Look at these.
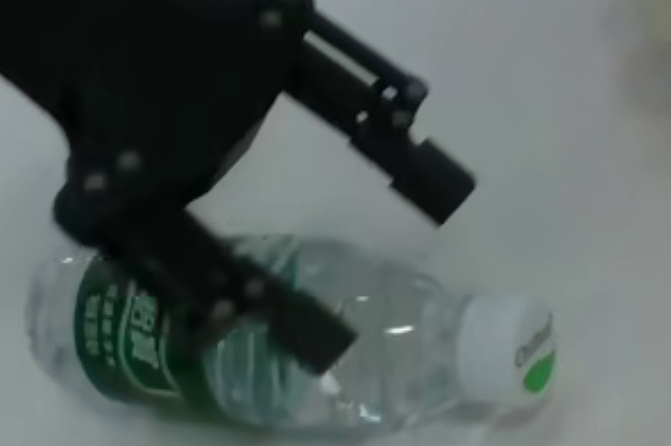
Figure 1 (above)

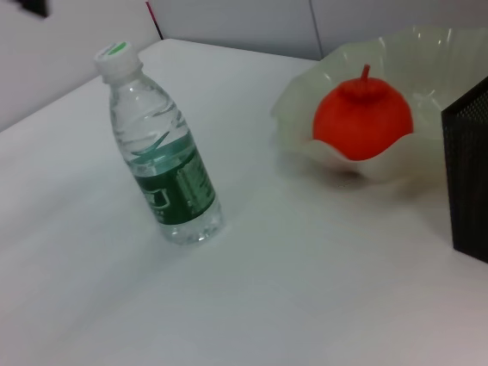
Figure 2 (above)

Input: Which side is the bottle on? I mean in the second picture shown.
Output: Left
